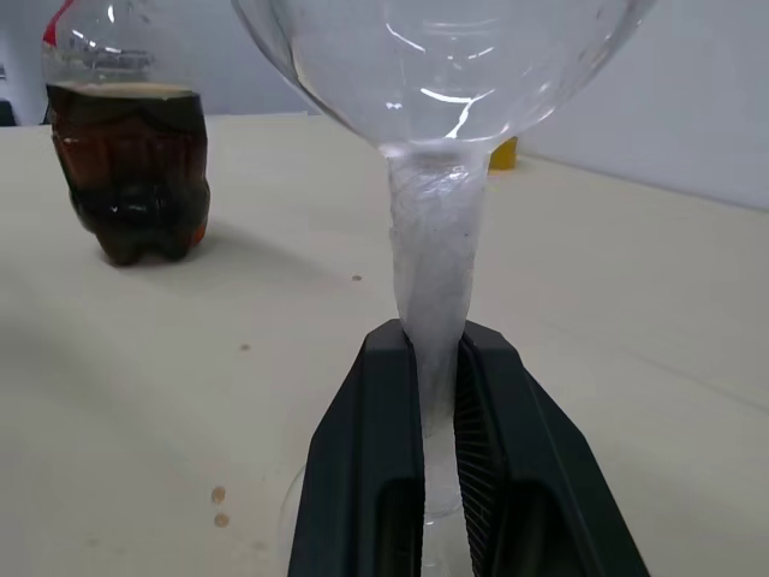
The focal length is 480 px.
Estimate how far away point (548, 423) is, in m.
0.066
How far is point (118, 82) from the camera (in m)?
0.213
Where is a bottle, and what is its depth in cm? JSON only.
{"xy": [124, 101], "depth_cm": 21.2}
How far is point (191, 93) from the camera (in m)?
0.232
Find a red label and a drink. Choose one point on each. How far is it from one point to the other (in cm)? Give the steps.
Red label: at (49, 39), depth ~ 20.0 cm
Drink: at (129, 141), depth ~ 22.1 cm
Offset in the image plane ~ 4.4 cm
Depth offset = 22.1 - 20.0 = 2.1 cm
Distance = sqrt(offset in the image plane**2 + depth offset**2) = sqrt(4.4**2 + 2.1**2) = 4.9 cm
